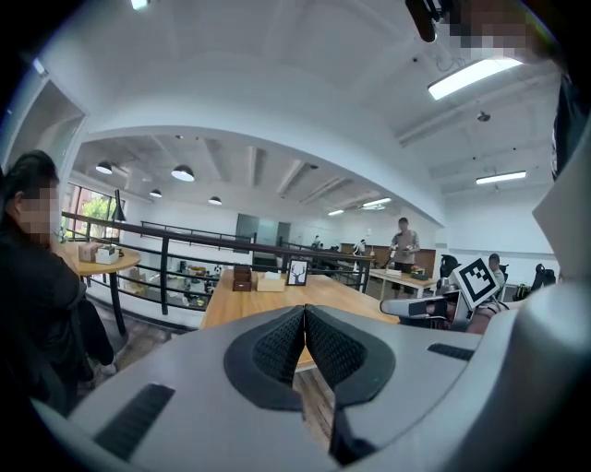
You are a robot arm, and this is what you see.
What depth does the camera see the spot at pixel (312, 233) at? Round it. 715 centimeters
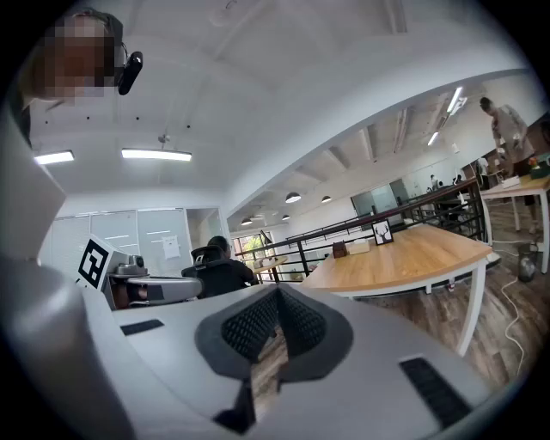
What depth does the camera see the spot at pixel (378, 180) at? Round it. 546 centimeters
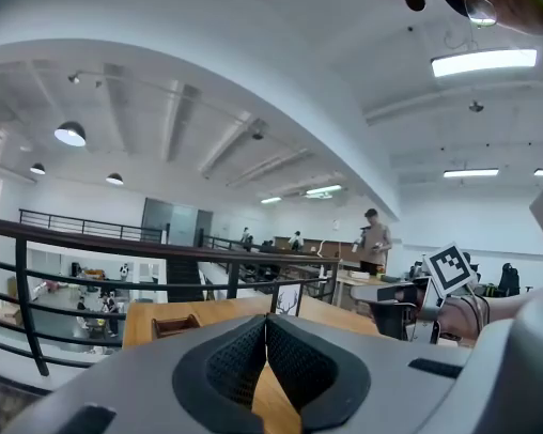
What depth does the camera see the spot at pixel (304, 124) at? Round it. 143 centimeters
